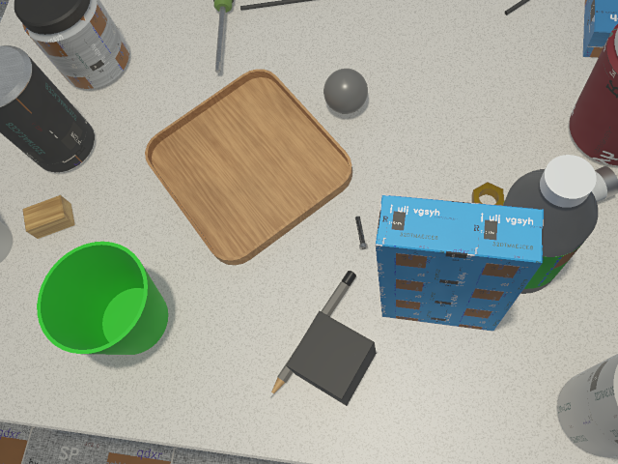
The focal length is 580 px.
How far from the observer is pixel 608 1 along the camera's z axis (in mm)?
540

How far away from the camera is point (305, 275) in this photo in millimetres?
521

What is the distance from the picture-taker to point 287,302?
0.51 metres

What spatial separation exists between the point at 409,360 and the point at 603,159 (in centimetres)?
24.5

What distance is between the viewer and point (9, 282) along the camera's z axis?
559 millimetres

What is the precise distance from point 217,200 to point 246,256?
0.07 meters

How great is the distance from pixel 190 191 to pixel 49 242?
14.6cm

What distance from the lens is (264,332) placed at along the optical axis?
1.663ft

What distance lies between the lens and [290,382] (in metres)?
0.49

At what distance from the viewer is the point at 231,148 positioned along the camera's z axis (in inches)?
22.73

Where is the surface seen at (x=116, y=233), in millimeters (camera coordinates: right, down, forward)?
(-185, 1, 563)

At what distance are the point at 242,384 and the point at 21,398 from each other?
0.653ft

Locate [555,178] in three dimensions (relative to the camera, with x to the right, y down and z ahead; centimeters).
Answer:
(15.1, -3.3, 35.7)

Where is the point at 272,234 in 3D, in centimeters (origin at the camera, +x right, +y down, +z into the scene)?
(-3.2, 0.2, 52.5)

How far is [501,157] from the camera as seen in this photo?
0.54m

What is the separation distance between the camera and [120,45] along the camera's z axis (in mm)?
615
